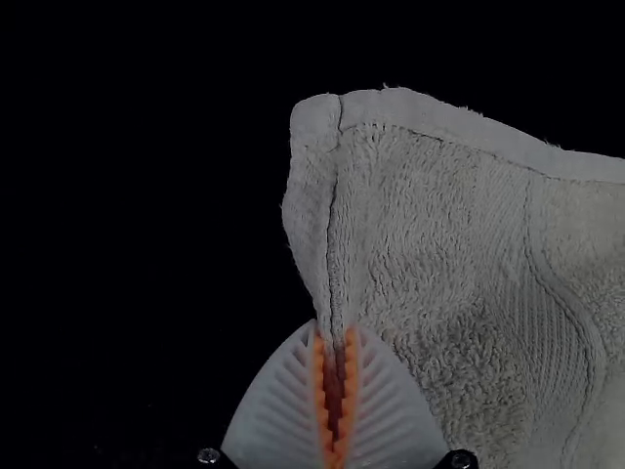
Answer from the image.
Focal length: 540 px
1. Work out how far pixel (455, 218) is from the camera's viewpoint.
I'd say 17.0 centimetres.
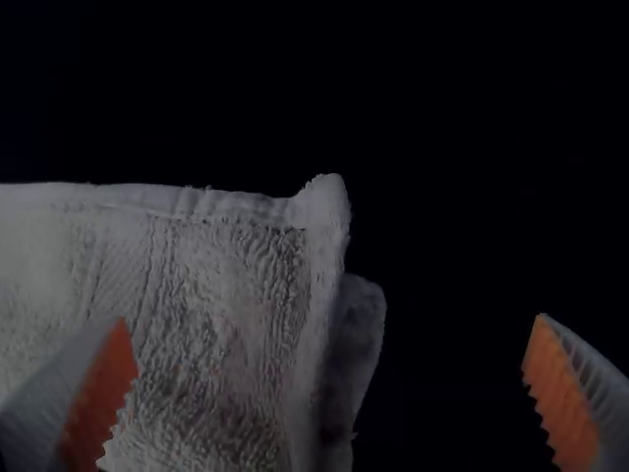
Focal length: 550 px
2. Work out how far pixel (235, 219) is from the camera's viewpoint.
I'd say 18.6 centimetres.
